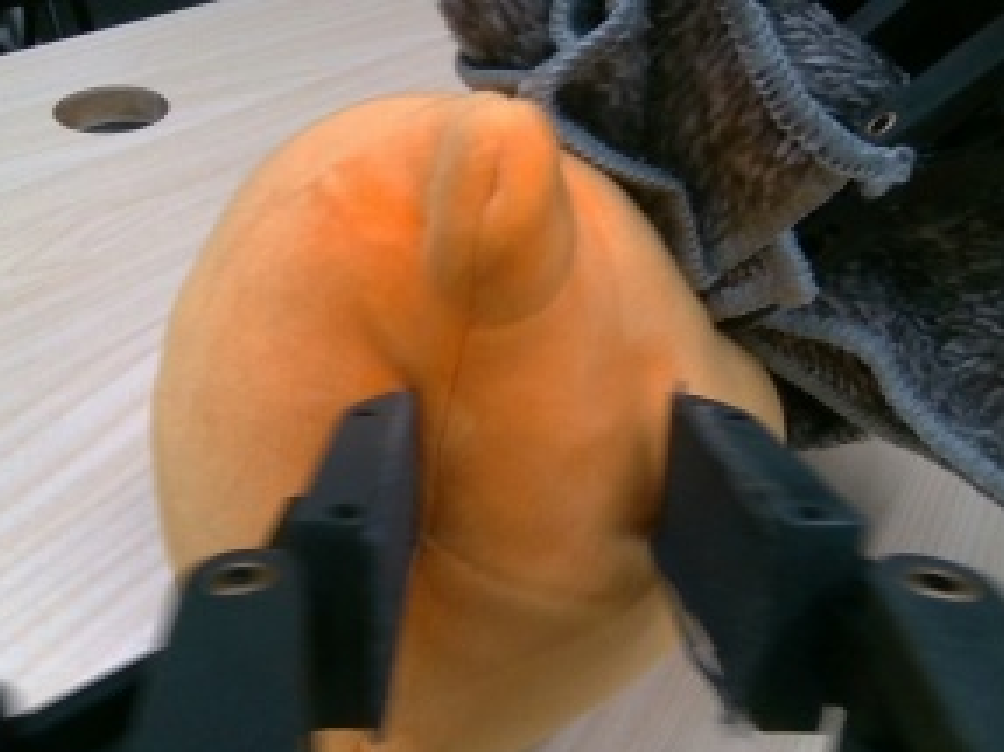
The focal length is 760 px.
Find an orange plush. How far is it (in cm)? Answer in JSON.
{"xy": [432, 264], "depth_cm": 9.7}
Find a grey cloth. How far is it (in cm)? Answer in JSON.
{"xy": [942, 341], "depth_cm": 14.0}
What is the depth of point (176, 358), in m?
0.125
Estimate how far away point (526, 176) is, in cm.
9.2
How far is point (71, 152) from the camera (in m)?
0.320
